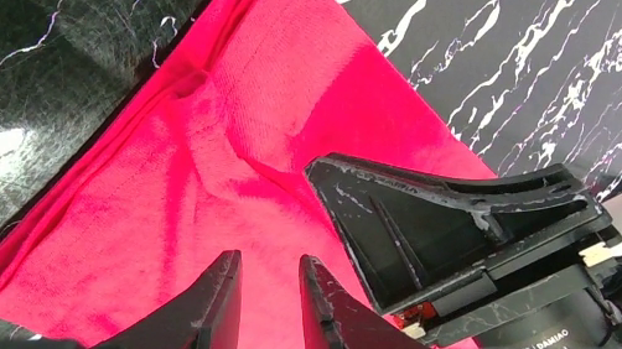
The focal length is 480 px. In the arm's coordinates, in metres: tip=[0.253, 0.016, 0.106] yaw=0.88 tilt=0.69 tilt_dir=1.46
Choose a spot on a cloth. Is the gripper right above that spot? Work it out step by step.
Cloth: pixel (273, 84)
Spot straight below the gripper: (157, 157)
Offset right in the image ≈ 0.064 m
Offset up in the image ≈ 0.023 m
Image right, in the arm's axes = (cos(yaw), sin(yaw)) = (cos(0.88), sin(0.88)) = (0.637, 0.771)
Image up, in the arm's axes = (-sin(yaw), cos(yaw)) = (-0.771, 0.637)
Move = offset right × image right + offset up × image up = 0.064 × (0.637, 0.771) + 0.023 × (-0.771, 0.637) = (0.023, 0.064) m
New position = tip + move = (0.253, 0.016) + (0.023, 0.064) = (0.276, 0.080) m
Length of the move = √(0.023² + 0.064²) = 0.068 m
Lined up (within 0.02 m)? 0.068 ≥ 0.02, so no
